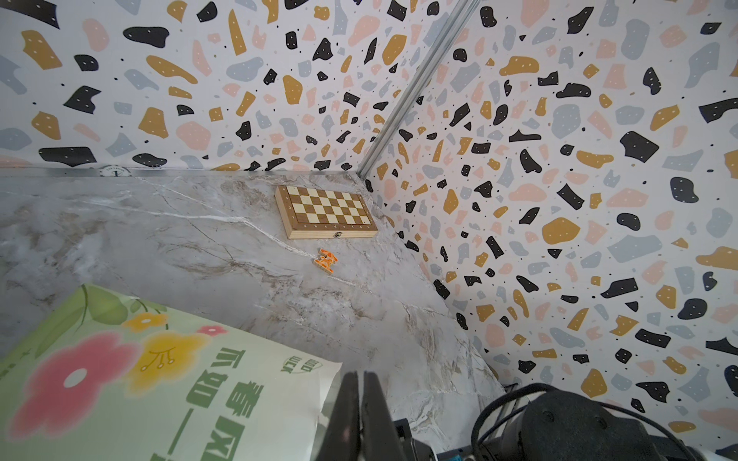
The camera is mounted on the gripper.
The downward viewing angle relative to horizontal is 36°.
